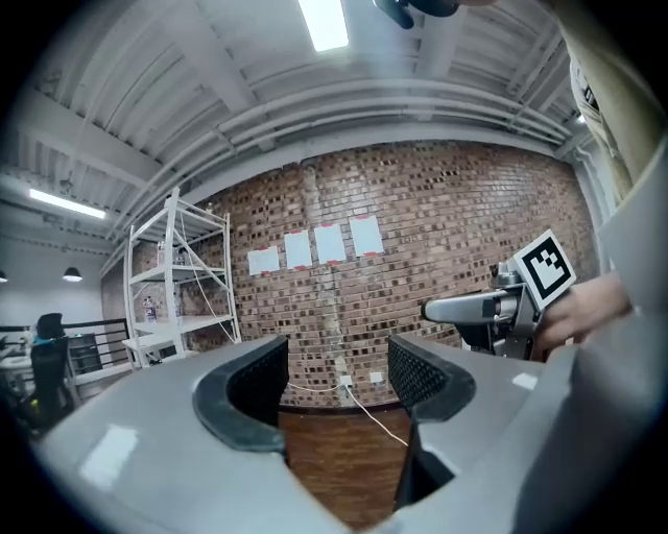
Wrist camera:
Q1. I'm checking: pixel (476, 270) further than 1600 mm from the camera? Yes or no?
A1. no

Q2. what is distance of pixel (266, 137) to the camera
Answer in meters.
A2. 1.130 m

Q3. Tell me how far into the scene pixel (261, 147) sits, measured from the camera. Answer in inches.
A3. 52.6 in

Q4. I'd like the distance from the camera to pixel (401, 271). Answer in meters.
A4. 1.128 m

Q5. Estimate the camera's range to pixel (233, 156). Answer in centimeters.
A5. 144.1 cm

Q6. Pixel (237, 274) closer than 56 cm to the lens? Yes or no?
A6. no

